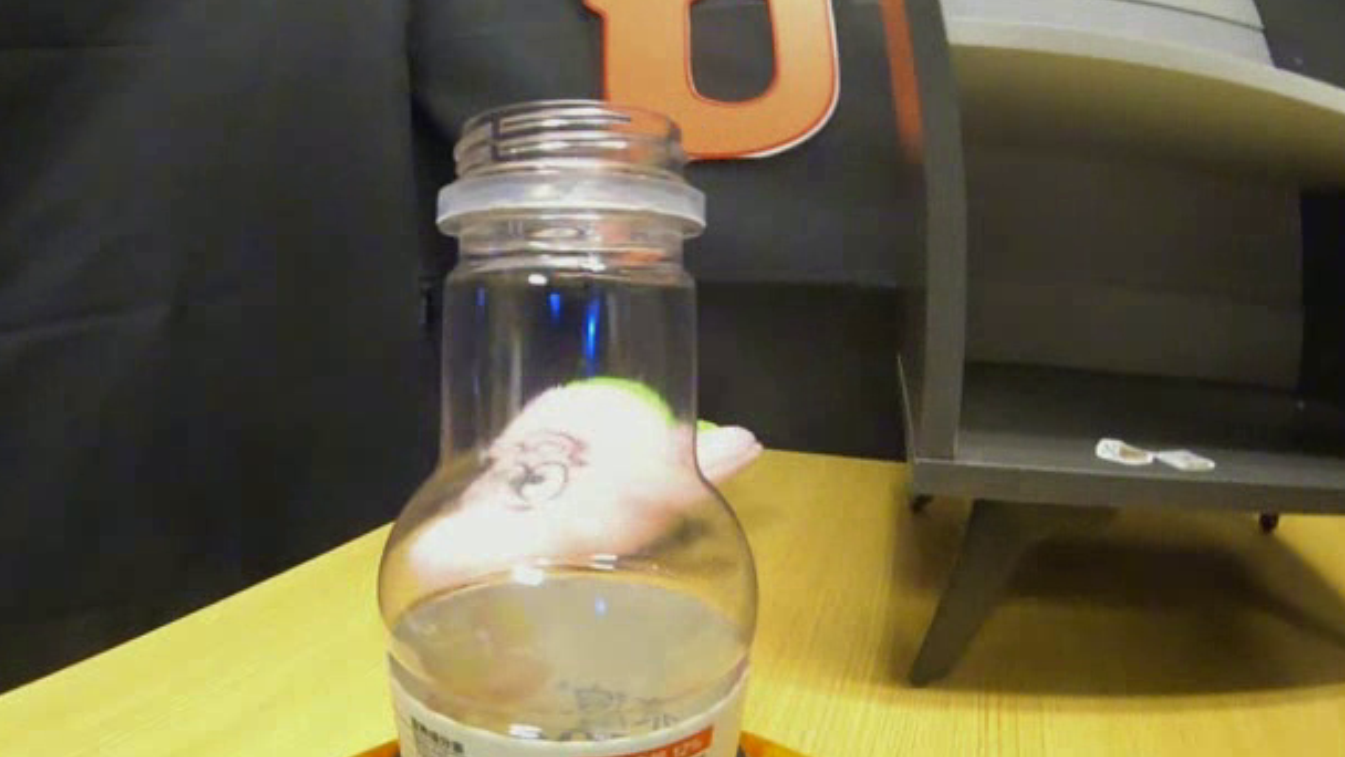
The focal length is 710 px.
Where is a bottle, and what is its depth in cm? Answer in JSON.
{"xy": [569, 554], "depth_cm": 9.6}
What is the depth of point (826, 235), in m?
0.638
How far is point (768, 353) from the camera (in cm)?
70.8
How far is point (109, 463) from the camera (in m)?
0.608
